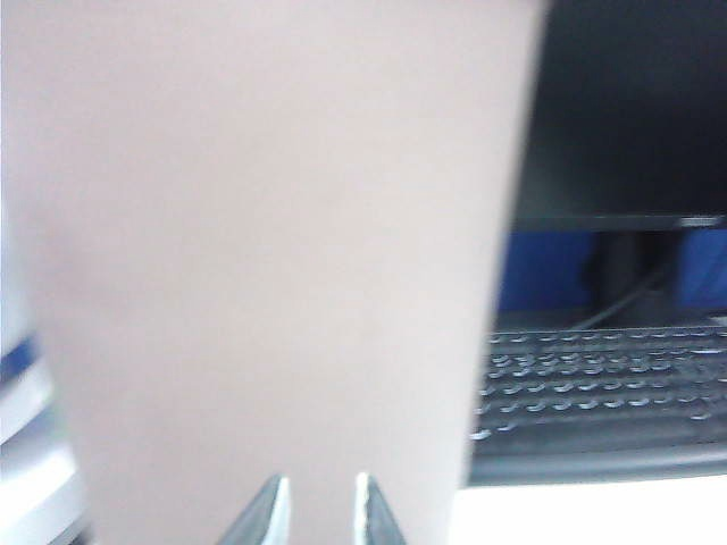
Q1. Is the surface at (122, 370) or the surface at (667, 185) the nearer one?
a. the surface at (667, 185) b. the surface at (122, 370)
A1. b

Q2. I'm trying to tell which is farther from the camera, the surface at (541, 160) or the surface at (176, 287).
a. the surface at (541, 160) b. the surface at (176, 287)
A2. a

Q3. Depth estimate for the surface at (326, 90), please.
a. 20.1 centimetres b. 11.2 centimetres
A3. b

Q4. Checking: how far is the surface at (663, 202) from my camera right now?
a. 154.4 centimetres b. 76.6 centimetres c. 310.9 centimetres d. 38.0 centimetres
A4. d

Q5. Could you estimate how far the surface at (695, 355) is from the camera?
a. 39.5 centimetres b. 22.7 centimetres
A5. a

